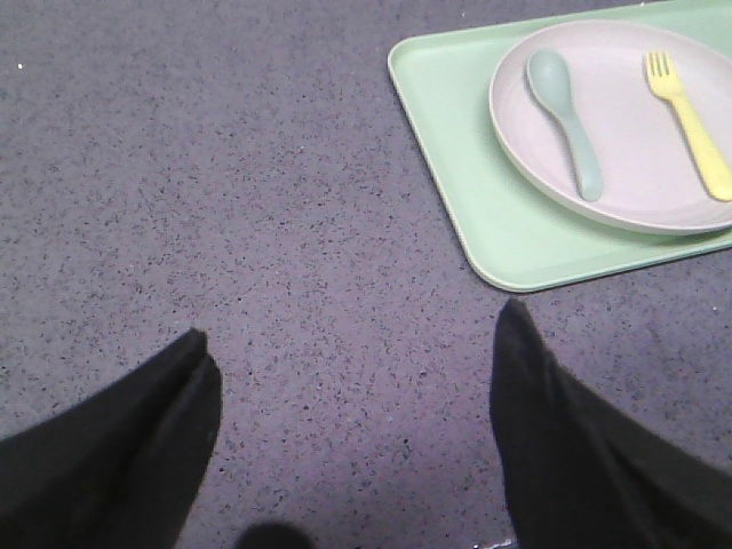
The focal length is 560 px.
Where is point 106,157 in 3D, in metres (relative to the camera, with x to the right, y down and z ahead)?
(-0.200, -0.070, 0.433)

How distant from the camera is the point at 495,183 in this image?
1.389ft

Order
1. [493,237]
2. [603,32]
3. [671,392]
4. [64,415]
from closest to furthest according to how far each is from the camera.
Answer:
1. [64,415]
2. [671,392]
3. [493,237]
4. [603,32]

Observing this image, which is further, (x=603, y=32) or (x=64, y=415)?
(x=603, y=32)

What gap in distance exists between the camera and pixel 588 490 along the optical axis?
7.8cm

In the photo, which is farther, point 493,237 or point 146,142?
point 146,142

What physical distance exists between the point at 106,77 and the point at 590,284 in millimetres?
425

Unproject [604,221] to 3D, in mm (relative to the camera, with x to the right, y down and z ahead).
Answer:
(161, -19, 382)

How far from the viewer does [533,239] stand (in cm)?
39.5

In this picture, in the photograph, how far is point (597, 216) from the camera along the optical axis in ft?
1.251

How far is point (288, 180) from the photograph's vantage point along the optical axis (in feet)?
1.392

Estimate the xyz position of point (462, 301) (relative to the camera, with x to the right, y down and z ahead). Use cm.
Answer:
(6.3, 3.4, 36.7)

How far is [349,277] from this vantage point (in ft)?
1.234

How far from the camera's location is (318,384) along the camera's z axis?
33.3cm

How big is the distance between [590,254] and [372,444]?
0.652 ft

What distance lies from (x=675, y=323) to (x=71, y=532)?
0.377 m

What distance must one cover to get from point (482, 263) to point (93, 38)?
1.343 feet

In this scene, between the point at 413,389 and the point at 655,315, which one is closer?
the point at 413,389

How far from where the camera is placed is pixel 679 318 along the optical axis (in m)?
0.365

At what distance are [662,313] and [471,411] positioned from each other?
0.481 ft

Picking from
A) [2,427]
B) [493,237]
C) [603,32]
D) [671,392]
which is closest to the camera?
[2,427]

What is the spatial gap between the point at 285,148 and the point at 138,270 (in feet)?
0.475

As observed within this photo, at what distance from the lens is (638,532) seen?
0.067 metres
